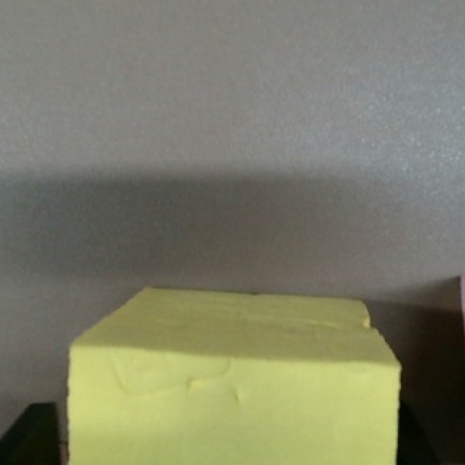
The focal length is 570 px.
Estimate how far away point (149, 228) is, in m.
0.165
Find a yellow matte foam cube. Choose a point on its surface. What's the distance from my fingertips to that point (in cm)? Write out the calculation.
Where the fingertips would meet: at (218, 411), depth: about 16.4 cm
Yellow matte foam cube: at (233, 416), depth: about 10.2 cm
Ahead = object depth - fingertip depth = 10.2 - 16.4 = -6.2 cm
Right of the fingertips: about 0.7 cm
Down from the fingertips: about -2.2 cm
Straight-line distance = sqrt(ahead^2 + right^2 + down^2) = sqrt((-6.2)^2 + 0.7^2 + (-2.2)^2) = 6.6 cm
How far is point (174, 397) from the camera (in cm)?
10.3
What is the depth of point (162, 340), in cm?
11.1
